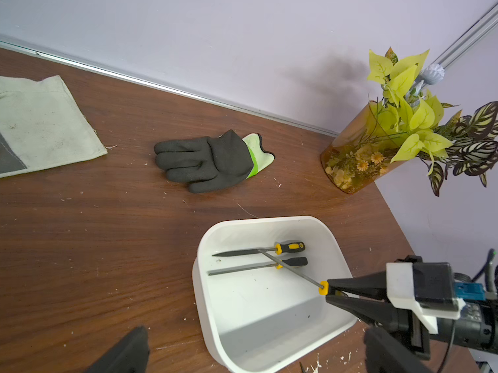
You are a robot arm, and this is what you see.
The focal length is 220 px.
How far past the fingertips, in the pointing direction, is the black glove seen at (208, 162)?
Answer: approximately 0.302 meters
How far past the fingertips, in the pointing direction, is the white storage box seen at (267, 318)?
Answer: approximately 0.153 meters
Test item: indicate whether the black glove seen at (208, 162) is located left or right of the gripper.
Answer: left
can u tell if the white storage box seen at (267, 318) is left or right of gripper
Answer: right
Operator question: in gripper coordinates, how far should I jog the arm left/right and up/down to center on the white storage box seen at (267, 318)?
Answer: 0.020 meters to the right and 0.190 meters down
